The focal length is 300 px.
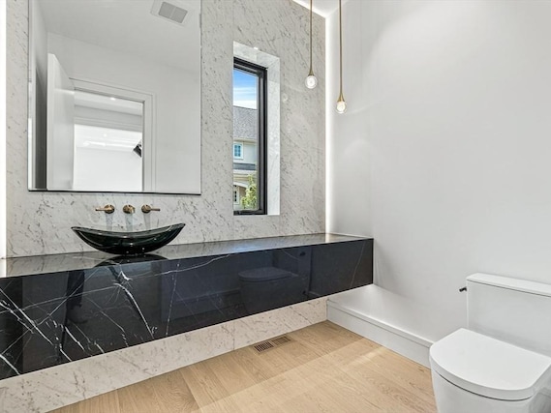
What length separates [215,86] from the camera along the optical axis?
7.29ft

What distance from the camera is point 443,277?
191 cm

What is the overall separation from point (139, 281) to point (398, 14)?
2.44m

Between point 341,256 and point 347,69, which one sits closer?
point 341,256

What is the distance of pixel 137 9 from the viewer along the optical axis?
77.5 inches

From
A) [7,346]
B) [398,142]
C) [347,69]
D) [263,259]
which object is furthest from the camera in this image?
[347,69]

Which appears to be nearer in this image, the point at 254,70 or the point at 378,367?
the point at 378,367

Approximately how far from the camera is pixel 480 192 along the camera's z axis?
1712mm

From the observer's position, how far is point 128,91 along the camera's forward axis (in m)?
1.94

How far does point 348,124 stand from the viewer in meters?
2.59

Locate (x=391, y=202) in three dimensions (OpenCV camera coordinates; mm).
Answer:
(873, -29, 2224)

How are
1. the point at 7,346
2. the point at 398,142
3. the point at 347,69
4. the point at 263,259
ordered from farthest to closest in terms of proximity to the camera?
the point at 347,69 → the point at 398,142 → the point at 263,259 → the point at 7,346

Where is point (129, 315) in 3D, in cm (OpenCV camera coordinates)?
(-66, 50, 138)

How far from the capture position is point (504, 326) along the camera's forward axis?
1.46 metres

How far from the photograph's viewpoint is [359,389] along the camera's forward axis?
1791mm

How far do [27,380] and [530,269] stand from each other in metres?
2.70

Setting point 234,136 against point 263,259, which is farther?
point 234,136

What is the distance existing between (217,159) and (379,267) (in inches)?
59.2

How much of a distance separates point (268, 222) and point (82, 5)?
1.84 m

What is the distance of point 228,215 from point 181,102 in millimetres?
862

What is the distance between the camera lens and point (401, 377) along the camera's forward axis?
189cm

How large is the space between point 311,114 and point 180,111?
119cm

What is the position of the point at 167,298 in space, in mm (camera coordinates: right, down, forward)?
(-526, 447, 1471)
